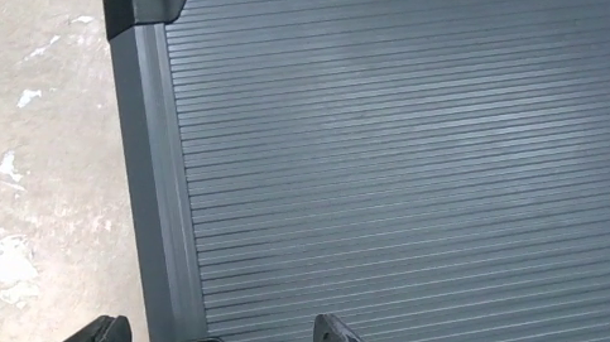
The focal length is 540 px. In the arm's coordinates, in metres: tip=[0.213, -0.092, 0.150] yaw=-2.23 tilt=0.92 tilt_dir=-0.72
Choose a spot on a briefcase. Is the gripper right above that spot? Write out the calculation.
Briefcase: at (462, 155)
Spot straight below the gripper: (216, 318)
Error right in the image ~ 0.090 m
Error up in the image ~ 0.058 m
Image right, in the arm's axes = (cos(yaw), sin(yaw)) = (cos(-2.23), sin(-2.23)) = (-0.612, -0.790)
Image up, in the arm's axes = (-sin(yaw), cos(yaw)) = (0.790, -0.612)
Move = error right * image right + error up * image up = 0.090 * (-0.612, -0.790) + 0.058 * (0.790, -0.612) = (-0.009, -0.107) m
Target = tip + move = (0.213, -0.092) + (-0.009, -0.107) = (0.204, -0.199) m
Distance to move = sqrt((-0.009)**2 + (-0.107)**2) = 0.107 m
Lined up (within 0.02 m)? 0.107 >= 0.02, so no
